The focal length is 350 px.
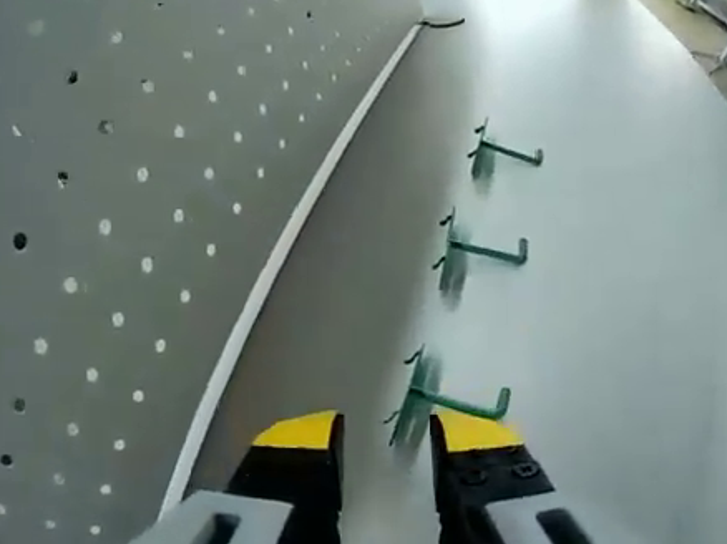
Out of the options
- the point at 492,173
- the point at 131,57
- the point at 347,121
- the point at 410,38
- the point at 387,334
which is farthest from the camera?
the point at 410,38

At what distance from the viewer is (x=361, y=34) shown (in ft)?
0.799

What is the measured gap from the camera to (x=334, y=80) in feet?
0.741

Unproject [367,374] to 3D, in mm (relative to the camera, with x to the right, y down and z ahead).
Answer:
(2, 46, 155)

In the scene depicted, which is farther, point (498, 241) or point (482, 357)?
point (498, 241)

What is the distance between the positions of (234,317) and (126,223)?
0.081m

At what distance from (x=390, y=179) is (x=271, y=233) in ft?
0.269

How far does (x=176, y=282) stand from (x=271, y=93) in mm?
112

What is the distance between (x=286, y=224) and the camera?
0.681 feet

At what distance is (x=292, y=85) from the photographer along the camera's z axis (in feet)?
0.611

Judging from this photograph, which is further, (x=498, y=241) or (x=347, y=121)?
(x=347, y=121)

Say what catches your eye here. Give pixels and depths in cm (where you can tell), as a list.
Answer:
- white pegboard (62, 176)
- white table (643, 292): 12.8 cm
- dark cable (440, 25)

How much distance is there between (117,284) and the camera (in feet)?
0.368

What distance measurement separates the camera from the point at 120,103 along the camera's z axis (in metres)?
0.097

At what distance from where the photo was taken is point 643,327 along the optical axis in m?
0.121

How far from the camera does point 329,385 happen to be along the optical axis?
0.516 ft

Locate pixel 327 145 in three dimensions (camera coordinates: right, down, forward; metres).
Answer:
(-0.026, -0.088, 0.233)

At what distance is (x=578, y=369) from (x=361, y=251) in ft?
0.414
